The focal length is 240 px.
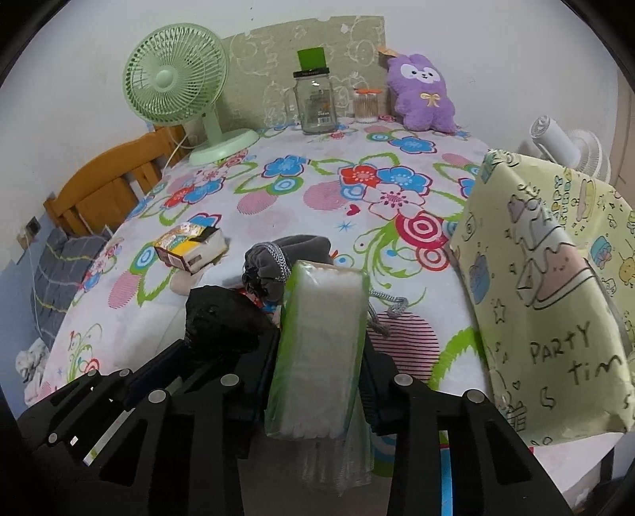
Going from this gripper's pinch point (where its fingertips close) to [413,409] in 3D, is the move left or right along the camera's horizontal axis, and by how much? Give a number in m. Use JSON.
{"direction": "right", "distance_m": 0.029}

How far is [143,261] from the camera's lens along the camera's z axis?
0.254 meters

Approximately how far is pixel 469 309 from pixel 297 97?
0.464 metres

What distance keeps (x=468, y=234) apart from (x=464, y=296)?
0.047 meters

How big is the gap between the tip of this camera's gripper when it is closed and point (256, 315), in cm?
3.6

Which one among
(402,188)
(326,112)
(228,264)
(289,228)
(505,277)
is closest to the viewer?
(505,277)

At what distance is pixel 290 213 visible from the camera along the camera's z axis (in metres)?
0.260

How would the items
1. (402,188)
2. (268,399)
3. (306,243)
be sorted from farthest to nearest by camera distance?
(402,188), (306,243), (268,399)

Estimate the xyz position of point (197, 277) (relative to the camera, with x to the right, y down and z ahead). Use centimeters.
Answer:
(-10.6, 0.5, 20.2)

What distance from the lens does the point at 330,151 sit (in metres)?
0.367

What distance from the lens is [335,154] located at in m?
0.354

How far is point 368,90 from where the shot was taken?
0.404 metres

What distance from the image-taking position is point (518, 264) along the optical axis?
8.8 cm

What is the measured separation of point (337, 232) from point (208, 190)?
0.242 metres

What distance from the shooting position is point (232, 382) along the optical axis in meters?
0.074

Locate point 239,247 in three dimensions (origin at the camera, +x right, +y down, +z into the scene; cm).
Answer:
(-7.6, -2.5, 23.6)

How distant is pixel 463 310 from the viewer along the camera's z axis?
0.153 metres

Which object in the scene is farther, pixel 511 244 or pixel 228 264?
pixel 228 264

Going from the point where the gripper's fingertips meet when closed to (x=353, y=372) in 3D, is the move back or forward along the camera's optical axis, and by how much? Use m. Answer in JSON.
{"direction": "back", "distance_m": 0.048}

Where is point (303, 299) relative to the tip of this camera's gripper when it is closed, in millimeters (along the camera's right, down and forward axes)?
(-6, -27, -43)

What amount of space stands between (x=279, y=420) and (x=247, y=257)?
0.374 feet

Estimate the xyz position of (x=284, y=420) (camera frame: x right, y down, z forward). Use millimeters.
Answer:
(-11, 53, 76)

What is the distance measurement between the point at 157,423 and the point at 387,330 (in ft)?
0.464

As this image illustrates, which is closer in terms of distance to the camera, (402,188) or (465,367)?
(465,367)

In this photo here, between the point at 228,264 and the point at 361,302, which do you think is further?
the point at 228,264

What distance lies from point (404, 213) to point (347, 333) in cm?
18.8

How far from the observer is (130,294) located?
21.8 cm
